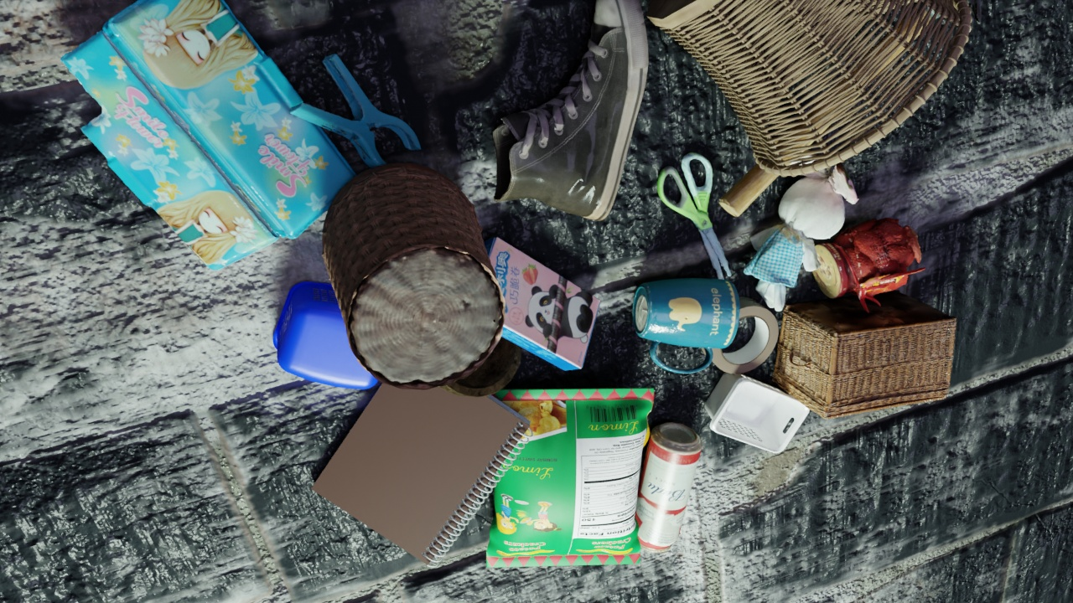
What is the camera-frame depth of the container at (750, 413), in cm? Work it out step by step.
Edge pixels: (709, 395), (797, 431)
True size across the line of sight ≈ 12.3 cm
Apparent size = sqrt((797 - 709)^2 + (431 - 395)^2) = 95 px
Focal length ≈ 770 px
Depth = focal length * true size / apparent size = 770 * 12.3 / 95 = 99.7 cm
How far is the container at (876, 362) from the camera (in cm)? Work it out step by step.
Edge pixels: (774, 366), (955, 340)
True size across the line of sight ≈ 23.2 cm
Apparent size = sqrt((955 - 774)^2 + (366 - 340)^2) = 183 px
Depth = focal length * true size / apparent size = 770 * 23.2 / 183 = 97.6 cm
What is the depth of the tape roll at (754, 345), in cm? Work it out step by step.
Edge pixels: (766, 307), (728, 373)
True size across the line of sight ≈ 9.5 cm
Apparent size = sqrt((766 - 728)^2 + (373 - 307)^2) = 76 px
Depth = focal length * true size / apparent size = 770 * 9.5 / 76 = 96.2 cm
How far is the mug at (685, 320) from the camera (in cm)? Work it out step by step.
Edge pixels: (633, 321), (739, 321)
True size across the line of sight ≈ 12.3 cm
Apparent size = 739 - 633 = 106 px
Depth = focal length * true size / apparent size = 770 * 12.3 / 106 = 89.3 cm
